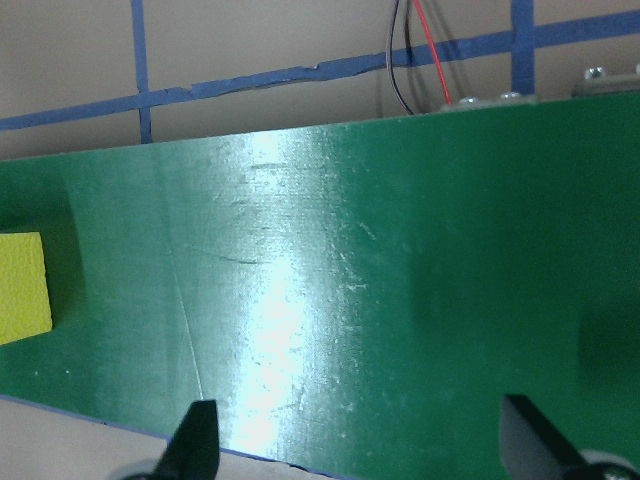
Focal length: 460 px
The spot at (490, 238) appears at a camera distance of 168 millimeters.
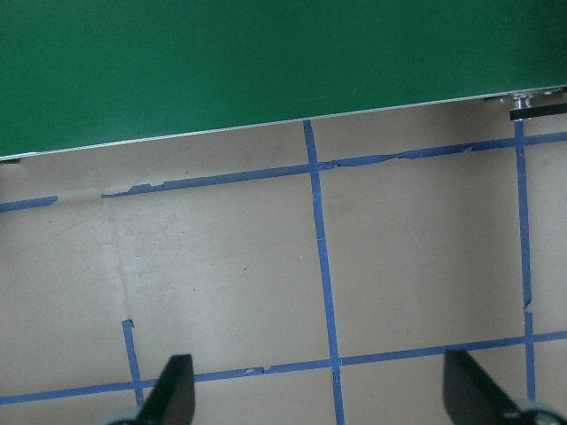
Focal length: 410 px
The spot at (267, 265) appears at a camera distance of 489 millimeters.
